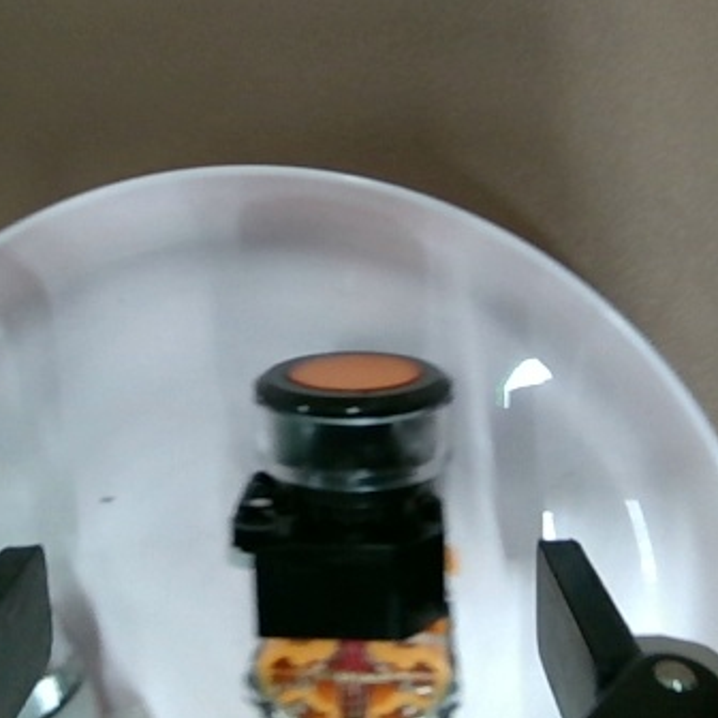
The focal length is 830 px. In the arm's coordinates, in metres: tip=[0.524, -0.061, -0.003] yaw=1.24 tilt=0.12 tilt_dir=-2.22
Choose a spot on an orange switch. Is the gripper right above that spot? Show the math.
Orange switch: pixel (349, 541)
Where the gripper would land: (292, 556)
Offset right in the image ~ 0.015 m
Offset up in the image ~ 0.016 m
Image right, in the arm's axes = (cos(yaw), sin(yaw)) = (cos(1.24), sin(1.24)) = (0.325, 0.946)
Image up, in the arm's axes = (-sin(yaw), cos(yaw)) = (-0.946, 0.325)
Move = offset right * image right + offset up * image up = 0.015 * (0.325, 0.946) + 0.016 * (-0.946, 0.325) = (-0.010, 0.019) m
New position = tip + move = (0.524, -0.061) + (-0.010, 0.019) = (0.514, -0.042) m
Distance to move = sqrt((-0.010)**2 + 0.019**2) = 0.021 m
Lined up (within 0.02 m)? 0.021 >= 0.02, so no
